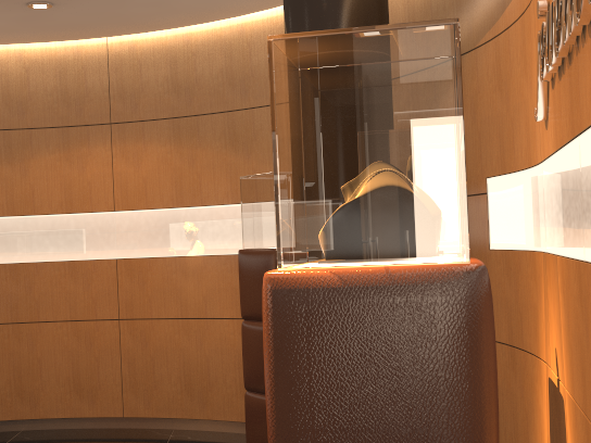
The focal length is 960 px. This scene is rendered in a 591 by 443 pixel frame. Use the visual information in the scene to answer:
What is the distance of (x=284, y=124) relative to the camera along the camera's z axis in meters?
2.06

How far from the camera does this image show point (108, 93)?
8.10 metres

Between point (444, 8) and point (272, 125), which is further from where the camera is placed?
point (444, 8)

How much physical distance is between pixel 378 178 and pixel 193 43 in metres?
6.09

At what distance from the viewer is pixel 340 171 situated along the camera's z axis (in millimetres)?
2036

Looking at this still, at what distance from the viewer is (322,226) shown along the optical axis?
2040 mm

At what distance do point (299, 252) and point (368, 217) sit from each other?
164 mm

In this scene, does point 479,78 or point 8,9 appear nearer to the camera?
point 479,78

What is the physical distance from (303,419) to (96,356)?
637 cm

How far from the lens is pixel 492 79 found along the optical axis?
537 cm

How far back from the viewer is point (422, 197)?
6.59 ft

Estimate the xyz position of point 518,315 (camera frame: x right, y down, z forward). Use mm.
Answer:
(1155, 489, 5094)

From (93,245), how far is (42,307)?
0.69m

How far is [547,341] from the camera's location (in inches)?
176

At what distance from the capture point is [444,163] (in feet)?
6.57

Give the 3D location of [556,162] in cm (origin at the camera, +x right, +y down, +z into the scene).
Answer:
(101, -23, 382)

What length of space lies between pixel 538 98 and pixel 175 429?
5.02 m

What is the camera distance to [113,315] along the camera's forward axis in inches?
318

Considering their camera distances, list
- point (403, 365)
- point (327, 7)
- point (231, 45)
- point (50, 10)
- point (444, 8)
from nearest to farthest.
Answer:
1. point (403, 365)
2. point (327, 7)
3. point (444, 8)
4. point (50, 10)
5. point (231, 45)

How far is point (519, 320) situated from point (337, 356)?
10.8 feet

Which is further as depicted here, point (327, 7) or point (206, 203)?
point (206, 203)

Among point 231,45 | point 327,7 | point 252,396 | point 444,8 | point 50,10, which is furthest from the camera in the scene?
point 231,45

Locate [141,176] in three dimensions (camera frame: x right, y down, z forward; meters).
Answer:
(-1.29, -0.38, 8.03)
